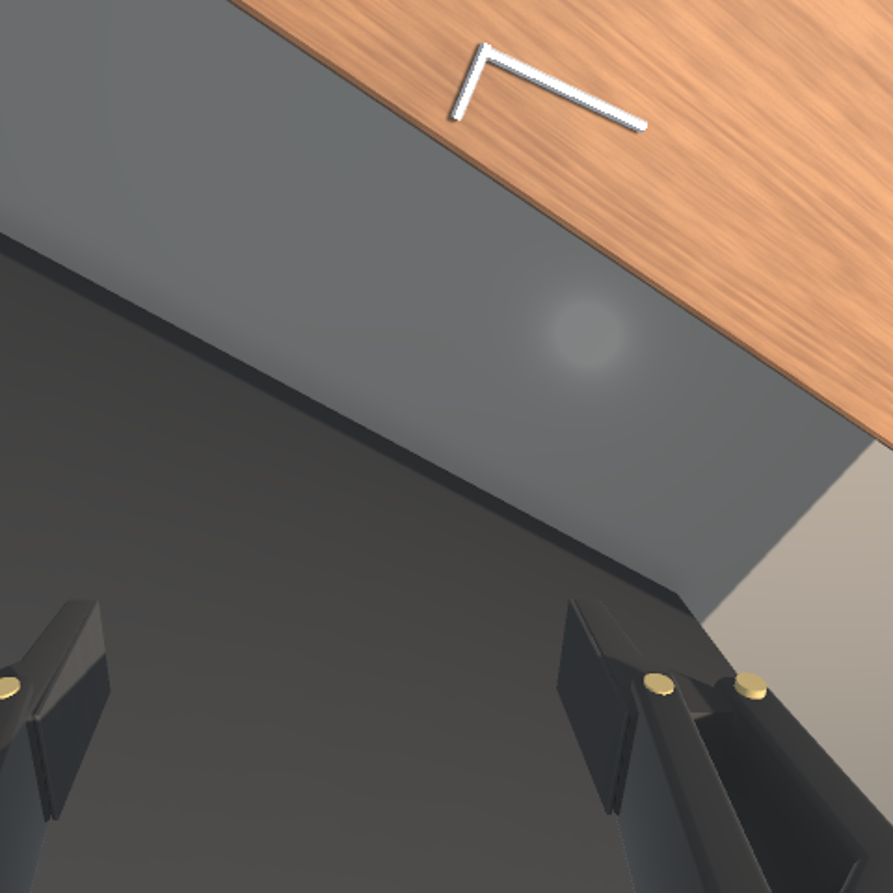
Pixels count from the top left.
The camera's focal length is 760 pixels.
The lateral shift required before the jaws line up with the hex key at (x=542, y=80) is 8.0cm to the right.
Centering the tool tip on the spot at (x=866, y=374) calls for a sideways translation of 25.0cm to the right.
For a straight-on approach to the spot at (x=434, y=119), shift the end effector 4.0cm to the right and 10.1cm up.
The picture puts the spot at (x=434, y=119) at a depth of 29.8cm.
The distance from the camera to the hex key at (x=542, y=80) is 29.2cm.
